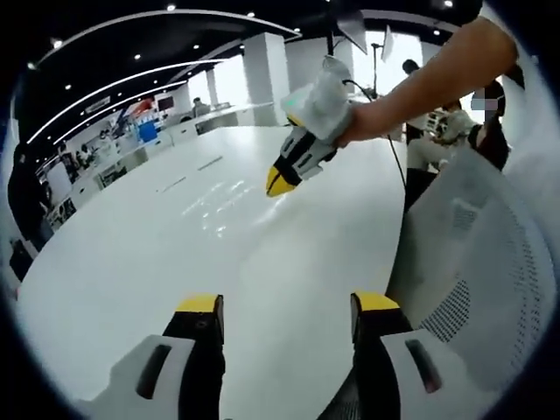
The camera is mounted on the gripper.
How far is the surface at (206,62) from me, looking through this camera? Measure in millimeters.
About 3511 millimeters.
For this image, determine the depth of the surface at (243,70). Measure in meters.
I'd say 3.542 meters.
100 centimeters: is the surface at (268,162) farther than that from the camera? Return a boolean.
false
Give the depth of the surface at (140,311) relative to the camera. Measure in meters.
0.217 meters from the camera.
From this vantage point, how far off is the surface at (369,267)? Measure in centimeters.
Approximately 20.7 centimeters.
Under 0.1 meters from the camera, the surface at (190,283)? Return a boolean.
false
